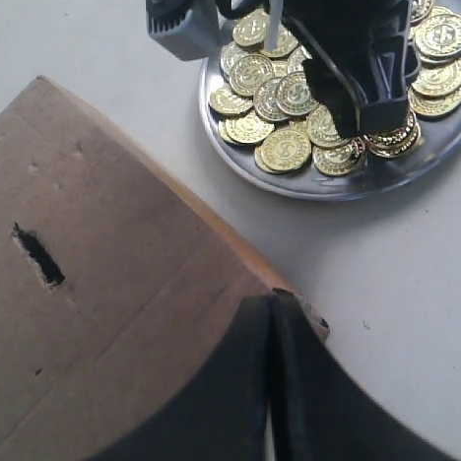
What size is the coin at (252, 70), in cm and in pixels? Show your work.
Physical size ≈ 3.4 cm
Edges: (233, 89), (266, 58)
Size in the image = sqrt((266 - 233)^2 + (89 - 58)^2) = 45 px
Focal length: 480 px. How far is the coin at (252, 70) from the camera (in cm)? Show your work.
Depth = focal length * physical size / size in the image = 480 * 3.4 / 45 = 36.3 cm
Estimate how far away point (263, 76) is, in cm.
35.3
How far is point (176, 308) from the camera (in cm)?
20.1
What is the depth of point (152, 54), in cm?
40.9
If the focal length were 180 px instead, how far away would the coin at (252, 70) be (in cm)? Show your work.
Depth = focal length * physical size / size in the image = 180 * 3.4 / 45 = 13.6 cm
